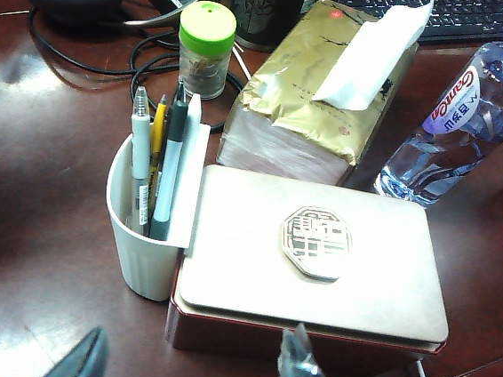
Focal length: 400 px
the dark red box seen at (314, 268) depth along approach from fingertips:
0.107m.
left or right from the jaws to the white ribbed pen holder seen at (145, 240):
Left.
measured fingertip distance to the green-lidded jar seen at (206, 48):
0.304m.
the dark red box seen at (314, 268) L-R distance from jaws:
Right by 0.054m.
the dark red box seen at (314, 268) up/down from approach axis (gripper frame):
Down by 0.078m.
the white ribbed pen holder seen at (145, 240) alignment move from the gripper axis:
Left by 0.038m, down by 0.057m.
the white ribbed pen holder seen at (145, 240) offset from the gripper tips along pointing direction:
0.104m.
